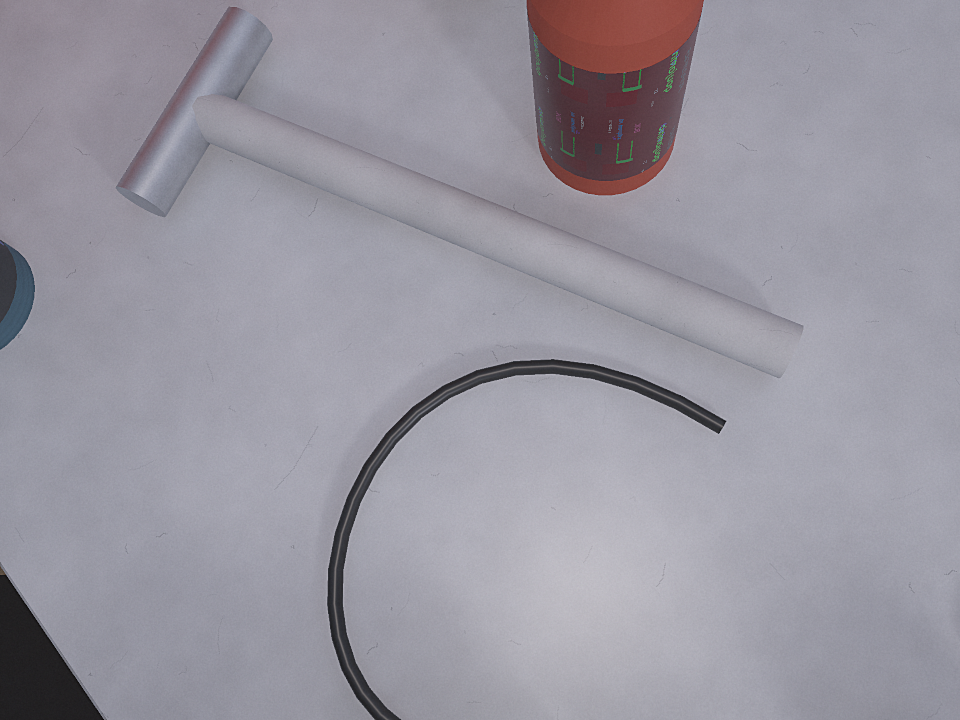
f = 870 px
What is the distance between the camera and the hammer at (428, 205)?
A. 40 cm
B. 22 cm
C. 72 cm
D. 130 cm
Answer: A. 40 cm
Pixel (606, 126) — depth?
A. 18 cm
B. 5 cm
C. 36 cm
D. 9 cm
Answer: C. 36 cm
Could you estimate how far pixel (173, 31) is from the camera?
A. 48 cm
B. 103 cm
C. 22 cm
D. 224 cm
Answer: A. 48 cm
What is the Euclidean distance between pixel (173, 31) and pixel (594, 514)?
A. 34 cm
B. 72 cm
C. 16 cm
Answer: A. 34 cm
